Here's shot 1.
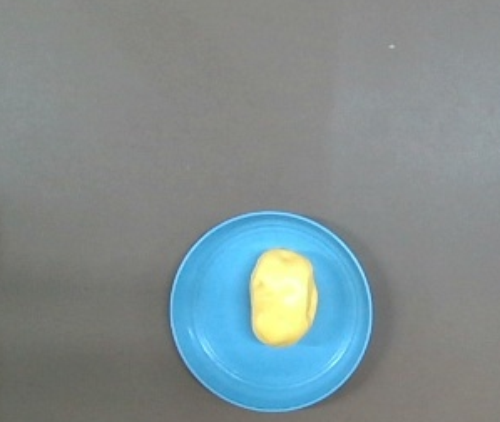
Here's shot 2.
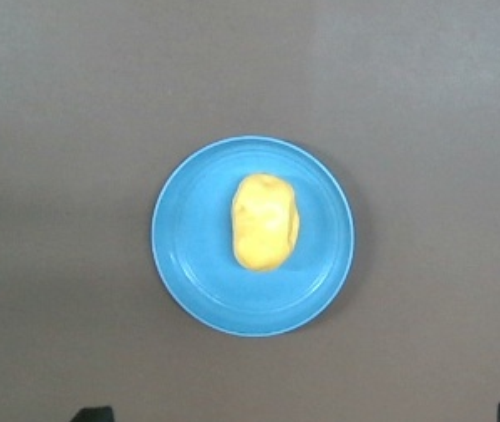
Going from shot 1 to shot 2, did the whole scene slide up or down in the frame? up
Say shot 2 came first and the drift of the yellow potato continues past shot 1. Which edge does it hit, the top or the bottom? the bottom
